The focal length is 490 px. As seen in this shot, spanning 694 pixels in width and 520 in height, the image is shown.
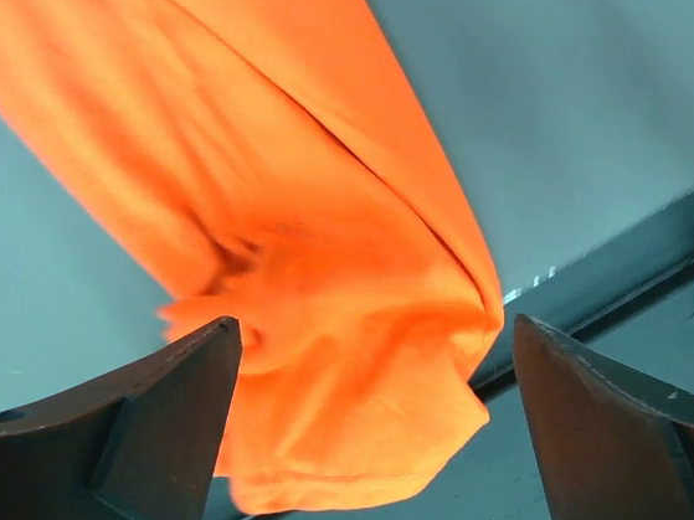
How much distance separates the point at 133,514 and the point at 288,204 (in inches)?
6.32

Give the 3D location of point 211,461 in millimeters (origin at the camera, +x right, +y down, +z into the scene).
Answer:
(-35, 52, 126)

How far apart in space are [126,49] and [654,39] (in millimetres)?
239

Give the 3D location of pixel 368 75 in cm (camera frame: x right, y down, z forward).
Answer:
(1.0, -8.3, 21.7)

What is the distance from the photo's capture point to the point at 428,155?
0.221 meters

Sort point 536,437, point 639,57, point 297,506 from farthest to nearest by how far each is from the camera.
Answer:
point 297,506 > point 639,57 > point 536,437

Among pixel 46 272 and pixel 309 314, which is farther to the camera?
pixel 46 272

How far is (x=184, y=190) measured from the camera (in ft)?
0.768

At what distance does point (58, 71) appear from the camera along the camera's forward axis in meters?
0.229

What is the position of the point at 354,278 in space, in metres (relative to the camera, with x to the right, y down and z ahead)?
(0.004, 0.009, 0.231)

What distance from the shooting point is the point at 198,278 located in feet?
0.796

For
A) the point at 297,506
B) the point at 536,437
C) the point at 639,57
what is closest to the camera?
the point at 536,437

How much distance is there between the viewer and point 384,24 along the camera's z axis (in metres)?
0.218

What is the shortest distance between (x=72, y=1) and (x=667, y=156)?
0.281 meters

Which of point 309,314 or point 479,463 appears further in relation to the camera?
point 479,463

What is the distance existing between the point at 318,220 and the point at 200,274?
65 mm

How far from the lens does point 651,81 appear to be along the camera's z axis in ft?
0.698

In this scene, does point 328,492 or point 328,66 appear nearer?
point 328,66

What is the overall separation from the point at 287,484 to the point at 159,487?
0.503 ft

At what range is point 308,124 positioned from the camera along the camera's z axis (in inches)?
8.68

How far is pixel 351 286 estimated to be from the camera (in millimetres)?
232

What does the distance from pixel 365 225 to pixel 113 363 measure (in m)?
0.154

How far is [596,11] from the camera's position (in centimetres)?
20.9
